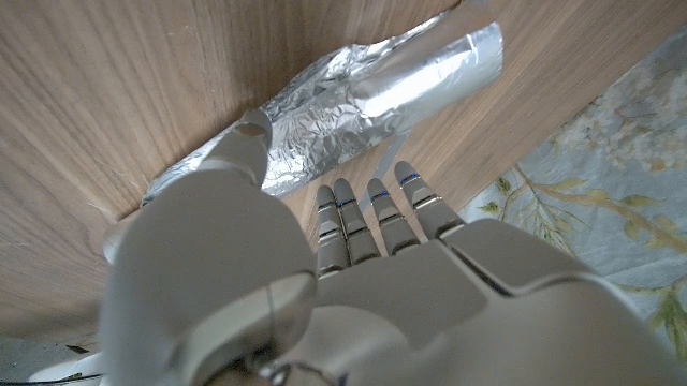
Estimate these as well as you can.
Prompt: Using depth, how far is pixel (218, 109) from pixel (610, 242)?
Response: about 0.428m

Prompt: Using depth, how far is pixel (458, 56) from pixel (605, 114)?
Response: about 0.288m

Prompt: Using depth, how far is pixel (485, 85) from pixel (66, 344)?
Response: about 0.665m

Prompt: pixel (485, 85) further than 0.07m from cam
Response: yes

Prompt: Estimate the camera's range to pixel (66, 344).
Response: about 0.399m

Prompt: Range to pixel (458, 56)?
Response: about 0.128m

Prompt: In terms of distance to the camera, which is greater: pixel (218, 109) or pixel (605, 114)?
Response: pixel (605, 114)

Prompt: Which of these two is further from the camera: pixel (610, 242), pixel (561, 229)?
Response: pixel (561, 229)

